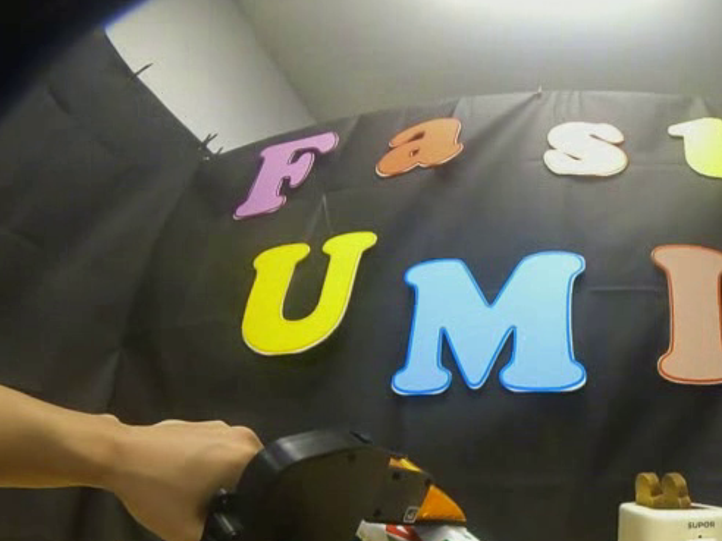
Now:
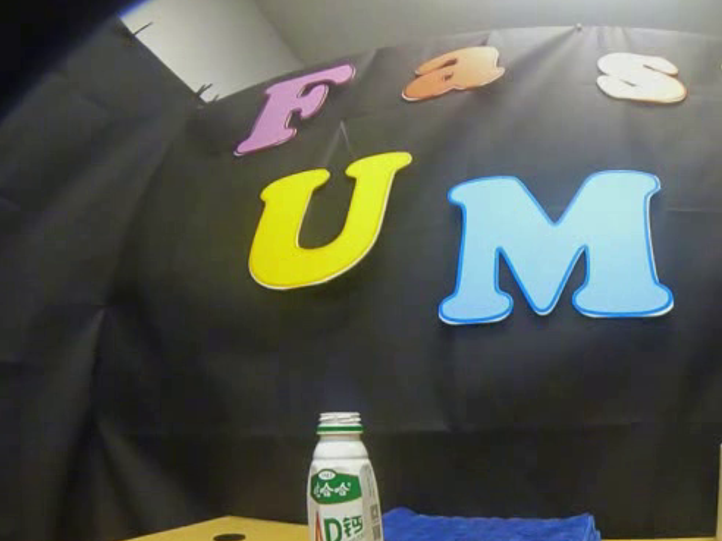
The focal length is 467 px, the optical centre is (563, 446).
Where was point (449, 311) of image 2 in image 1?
[400, 383]
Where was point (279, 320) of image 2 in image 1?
[266, 378]
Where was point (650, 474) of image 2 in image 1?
[566, 528]
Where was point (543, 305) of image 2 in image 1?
[475, 381]
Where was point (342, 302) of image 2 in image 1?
[317, 368]
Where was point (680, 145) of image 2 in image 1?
[612, 221]
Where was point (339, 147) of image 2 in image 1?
[320, 220]
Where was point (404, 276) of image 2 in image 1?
[368, 347]
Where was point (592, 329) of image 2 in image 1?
[517, 401]
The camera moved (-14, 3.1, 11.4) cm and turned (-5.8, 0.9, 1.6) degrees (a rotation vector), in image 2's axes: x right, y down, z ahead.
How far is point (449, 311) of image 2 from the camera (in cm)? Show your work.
In image 1: (400, 383)
Lens distortion: too large to triangulate
Depth by eye ≈ 67.5 cm
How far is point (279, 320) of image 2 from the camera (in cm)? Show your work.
In image 1: (266, 378)
Lens distortion: too large to triangulate
Depth by eye ≈ 67.4 cm
